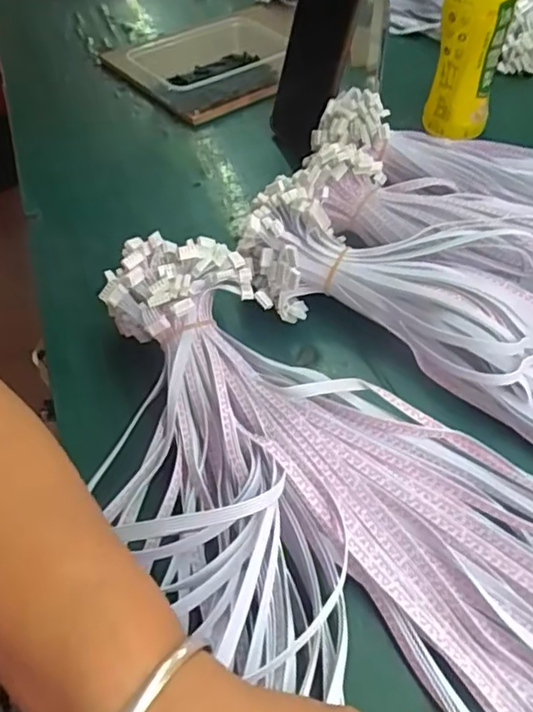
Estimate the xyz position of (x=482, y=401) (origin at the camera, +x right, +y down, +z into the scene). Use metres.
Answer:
(0.140, 0.029, 0.383)

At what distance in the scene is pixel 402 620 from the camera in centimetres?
29.9

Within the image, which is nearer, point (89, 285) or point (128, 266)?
point (128, 266)

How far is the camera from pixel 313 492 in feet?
1.049

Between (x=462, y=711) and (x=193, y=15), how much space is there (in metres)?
0.982

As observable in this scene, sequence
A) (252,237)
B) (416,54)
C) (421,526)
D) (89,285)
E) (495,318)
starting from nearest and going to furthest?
(421,526), (495,318), (252,237), (89,285), (416,54)

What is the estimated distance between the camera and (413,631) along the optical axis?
0.296 metres

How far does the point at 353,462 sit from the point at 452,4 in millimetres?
417

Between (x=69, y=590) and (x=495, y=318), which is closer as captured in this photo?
(x=69, y=590)

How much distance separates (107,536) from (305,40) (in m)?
0.516

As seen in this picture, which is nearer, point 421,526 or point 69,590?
point 69,590

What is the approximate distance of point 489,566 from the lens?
30.4 centimetres

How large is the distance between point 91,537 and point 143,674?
55 mm

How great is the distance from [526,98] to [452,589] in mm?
604

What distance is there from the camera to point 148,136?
645 mm

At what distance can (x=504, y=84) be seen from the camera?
0.684m

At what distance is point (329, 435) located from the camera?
34.5 centimetres

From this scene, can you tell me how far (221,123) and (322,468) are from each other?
45.1cm

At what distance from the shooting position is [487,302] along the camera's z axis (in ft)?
1.250

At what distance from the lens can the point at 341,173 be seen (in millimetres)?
459

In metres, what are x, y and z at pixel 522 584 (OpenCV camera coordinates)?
(0.126, 0.113, 0.297)

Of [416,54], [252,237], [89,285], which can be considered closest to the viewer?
[252,237]

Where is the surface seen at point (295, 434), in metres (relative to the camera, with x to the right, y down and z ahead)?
(0.017, 0.045, 0.347)
